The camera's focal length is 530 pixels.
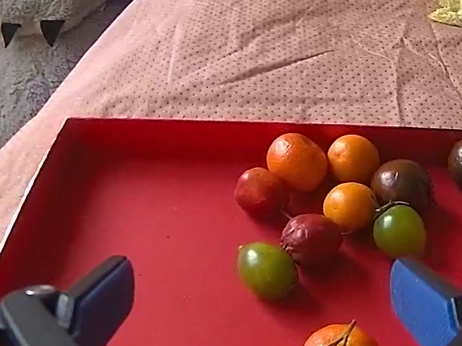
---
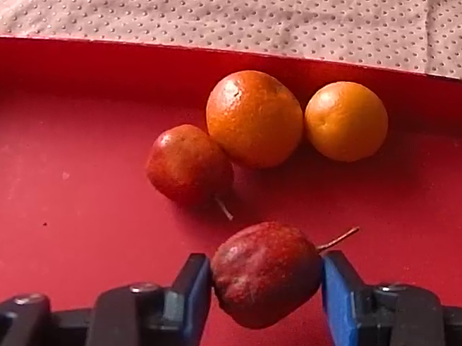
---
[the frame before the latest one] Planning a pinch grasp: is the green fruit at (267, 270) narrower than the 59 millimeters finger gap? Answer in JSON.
{"answer": true}

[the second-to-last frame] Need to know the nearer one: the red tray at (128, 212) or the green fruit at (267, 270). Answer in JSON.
{"answer": "green fruit"}

